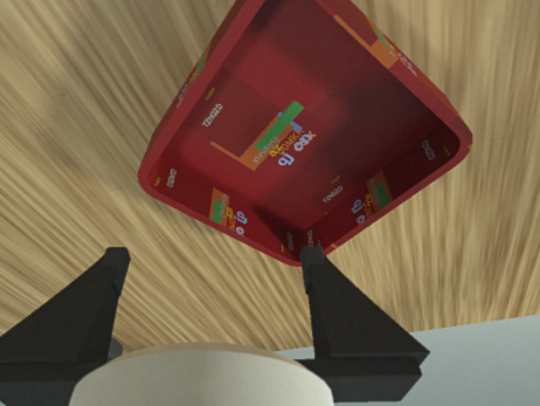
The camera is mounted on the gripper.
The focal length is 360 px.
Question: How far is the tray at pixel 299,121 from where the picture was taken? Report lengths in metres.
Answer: Measured from the camera, the tray at pixel 299,121 is 0.214 meters away.

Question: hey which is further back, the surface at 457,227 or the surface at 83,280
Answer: As for the surface at 457,227 and the surface at 83,280, the farther away is the surface at 457,227.

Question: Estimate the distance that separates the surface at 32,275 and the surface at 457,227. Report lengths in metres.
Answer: Taking depth into account, the surface at 32,275 and the surface at 457,227 are 0.366 meters apart.

